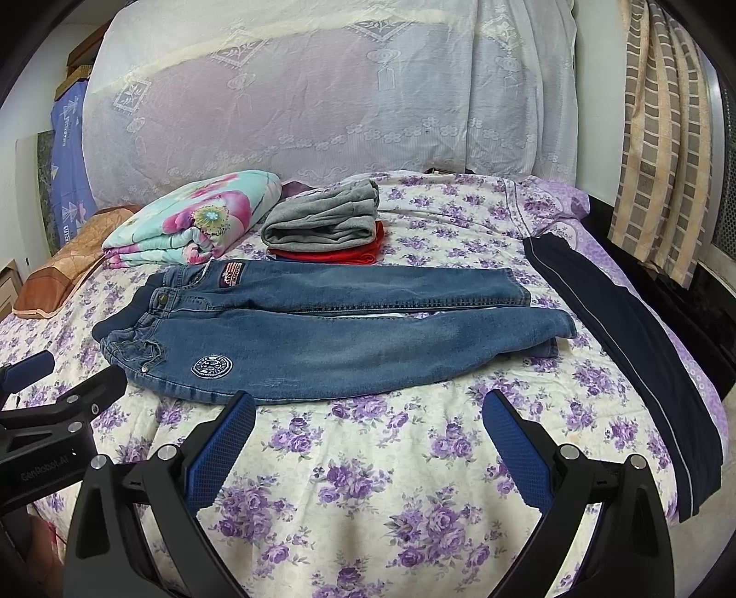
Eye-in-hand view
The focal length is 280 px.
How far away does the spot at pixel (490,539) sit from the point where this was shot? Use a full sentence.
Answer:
In camera coordinates, the spot at pixel (490,539) has a depth of 159 mm.
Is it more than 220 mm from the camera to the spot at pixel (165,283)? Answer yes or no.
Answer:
Yes.
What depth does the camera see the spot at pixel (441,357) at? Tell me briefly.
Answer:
The spot at pixel (441,357) sits 316 mm from the camera.
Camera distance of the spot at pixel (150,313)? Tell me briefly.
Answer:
The spot at pixel (150,313) sits 350 mm from the camera.
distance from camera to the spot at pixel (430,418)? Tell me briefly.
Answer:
The depth of the spot at pixel (430,418) is 265 mm.
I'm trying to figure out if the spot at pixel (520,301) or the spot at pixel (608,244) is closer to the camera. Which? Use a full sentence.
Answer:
For the spot at pixel (520,301) versus the spot at pixel (608,244), closer to the camera is the spot at pixel (520,301).
